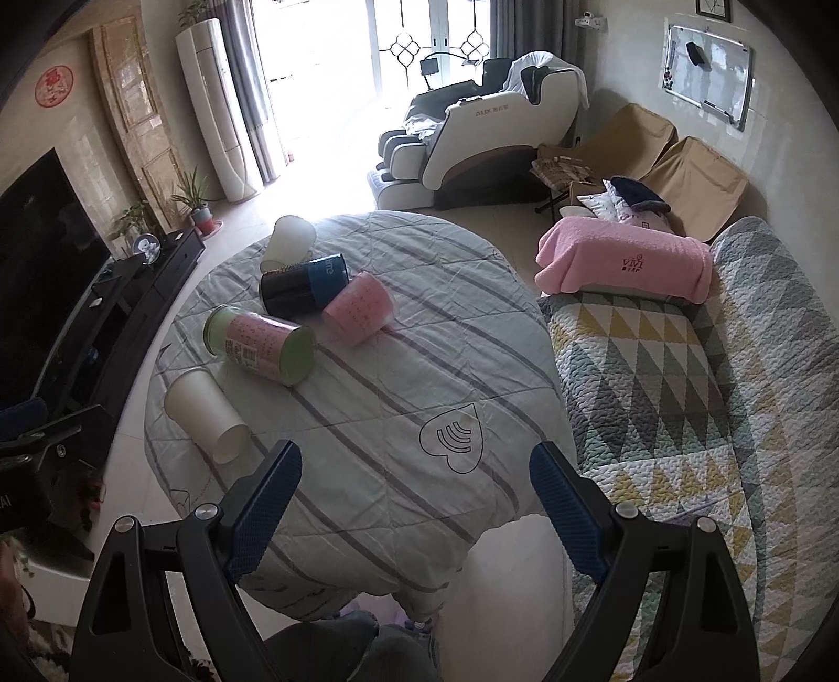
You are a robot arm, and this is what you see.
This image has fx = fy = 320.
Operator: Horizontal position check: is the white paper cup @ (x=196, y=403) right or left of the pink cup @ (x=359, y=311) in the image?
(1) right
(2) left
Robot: 2
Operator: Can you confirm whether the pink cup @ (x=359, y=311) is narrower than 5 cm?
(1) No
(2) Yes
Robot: 1
